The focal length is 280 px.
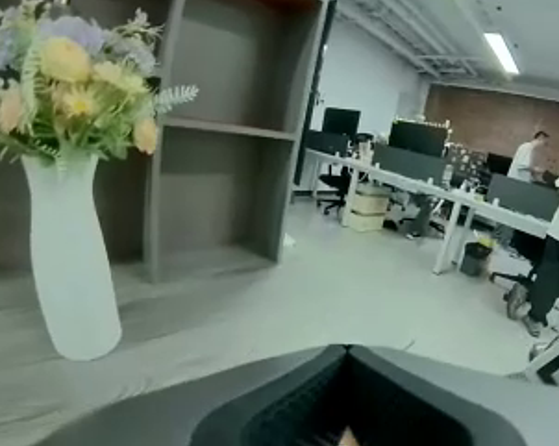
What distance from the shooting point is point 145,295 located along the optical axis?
17.62 inches

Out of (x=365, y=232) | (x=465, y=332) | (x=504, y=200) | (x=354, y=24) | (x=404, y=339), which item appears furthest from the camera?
(x=354, y=24)

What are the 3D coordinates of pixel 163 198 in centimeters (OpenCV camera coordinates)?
(-23.0, -4.6, 55.6)

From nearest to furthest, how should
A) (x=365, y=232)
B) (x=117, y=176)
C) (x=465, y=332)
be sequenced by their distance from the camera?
1. (x=117, y=176)
2. (x=465, y=332)
3. (x=365, y=232)

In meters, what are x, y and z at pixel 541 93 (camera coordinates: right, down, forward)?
(3.902, -2.020, 2.815)

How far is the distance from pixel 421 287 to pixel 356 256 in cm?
65.3

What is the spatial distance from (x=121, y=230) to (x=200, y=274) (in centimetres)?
17.3

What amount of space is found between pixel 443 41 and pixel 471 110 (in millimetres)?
1378

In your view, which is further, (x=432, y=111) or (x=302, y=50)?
(x=432, y=111)

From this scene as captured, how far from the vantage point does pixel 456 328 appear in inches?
59.30

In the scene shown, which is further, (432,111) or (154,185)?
(432,111)

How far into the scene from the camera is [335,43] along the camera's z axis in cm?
337.6

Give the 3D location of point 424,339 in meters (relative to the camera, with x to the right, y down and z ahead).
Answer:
(0.824, 0.707, 1.428)

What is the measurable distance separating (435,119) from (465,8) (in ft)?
8.316

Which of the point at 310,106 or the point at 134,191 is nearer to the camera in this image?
the point at 134,191

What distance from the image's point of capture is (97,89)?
0.721ft

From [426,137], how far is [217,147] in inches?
89.34

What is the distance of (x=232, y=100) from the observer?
553mm

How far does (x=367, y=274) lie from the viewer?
2.123 m

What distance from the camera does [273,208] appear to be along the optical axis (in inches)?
23.62

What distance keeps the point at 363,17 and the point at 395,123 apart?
1910mm

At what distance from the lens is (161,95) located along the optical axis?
0.949ft

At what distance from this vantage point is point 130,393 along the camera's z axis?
277 millimetres
